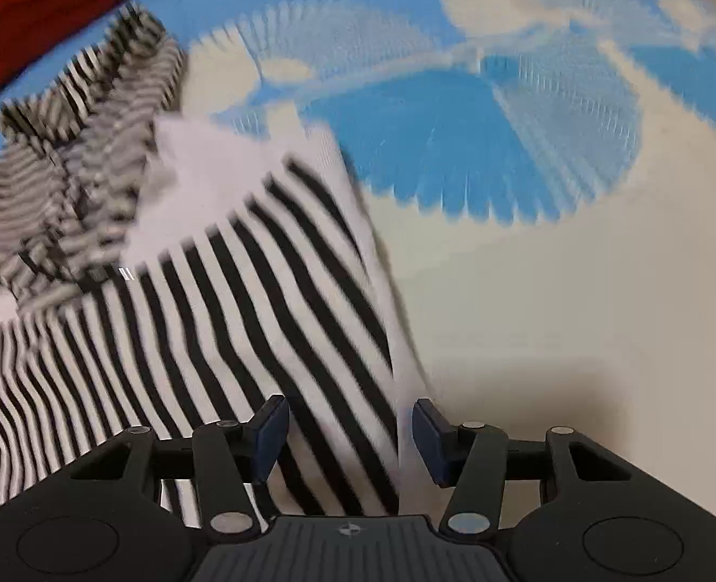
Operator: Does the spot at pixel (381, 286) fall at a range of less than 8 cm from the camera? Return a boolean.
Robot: False
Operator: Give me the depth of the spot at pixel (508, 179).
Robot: 21.8 cm.
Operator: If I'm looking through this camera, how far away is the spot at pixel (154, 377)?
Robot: 19.6 cm.
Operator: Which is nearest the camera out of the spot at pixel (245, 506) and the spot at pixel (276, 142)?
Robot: The spot at pixel (245, 506).
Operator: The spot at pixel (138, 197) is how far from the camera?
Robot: 24.2 cm.
